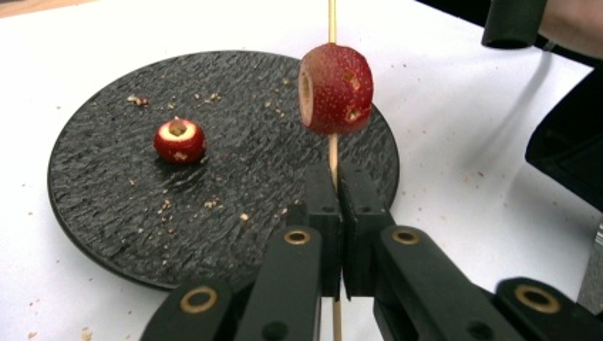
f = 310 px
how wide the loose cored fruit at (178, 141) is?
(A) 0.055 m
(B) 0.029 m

B

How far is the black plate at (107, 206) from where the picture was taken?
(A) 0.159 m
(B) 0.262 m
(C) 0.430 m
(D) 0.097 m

A

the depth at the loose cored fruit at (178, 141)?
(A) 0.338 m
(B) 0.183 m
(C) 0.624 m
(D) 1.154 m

B

